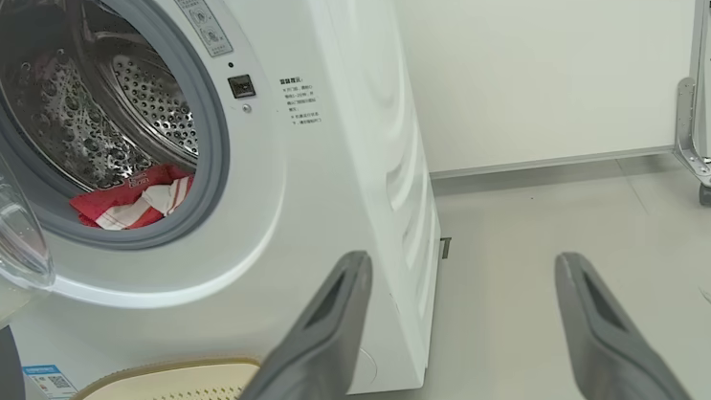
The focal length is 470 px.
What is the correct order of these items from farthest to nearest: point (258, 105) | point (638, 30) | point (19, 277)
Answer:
1. point (638, 30)
2. point (258, 105)
3. point (19, 277)

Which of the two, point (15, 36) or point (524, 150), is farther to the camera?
point (524, 150)

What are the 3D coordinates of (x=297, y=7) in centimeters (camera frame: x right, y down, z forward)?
(-4.8, -16.7, 45.5)

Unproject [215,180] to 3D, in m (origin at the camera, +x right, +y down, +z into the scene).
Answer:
(-0.152, -0.020, 0.569)

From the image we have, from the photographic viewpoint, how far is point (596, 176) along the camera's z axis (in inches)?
46.13

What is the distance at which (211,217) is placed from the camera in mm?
601

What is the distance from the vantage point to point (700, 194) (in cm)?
93.1

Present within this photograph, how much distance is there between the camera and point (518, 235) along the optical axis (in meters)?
1.010

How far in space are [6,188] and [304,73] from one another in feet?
0.942

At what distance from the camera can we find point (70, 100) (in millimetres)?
800

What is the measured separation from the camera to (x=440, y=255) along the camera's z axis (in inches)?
39.79

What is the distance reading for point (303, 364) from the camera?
84 millimetres

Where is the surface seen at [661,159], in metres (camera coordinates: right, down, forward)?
(0.806, -0.117, 1.165)

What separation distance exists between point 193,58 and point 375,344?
38.8cm

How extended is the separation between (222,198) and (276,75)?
0.561 feet

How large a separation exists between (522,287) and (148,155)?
2.194ft

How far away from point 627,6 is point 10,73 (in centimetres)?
103.3

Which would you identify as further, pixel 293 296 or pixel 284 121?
pixel 293 296

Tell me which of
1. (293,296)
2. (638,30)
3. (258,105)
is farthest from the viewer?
(638,30)

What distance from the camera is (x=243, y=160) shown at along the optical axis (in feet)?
1.824

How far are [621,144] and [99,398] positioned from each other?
112.1cm

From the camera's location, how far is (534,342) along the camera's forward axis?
2.374 ft

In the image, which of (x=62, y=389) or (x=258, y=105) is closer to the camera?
(x=258, y=105)
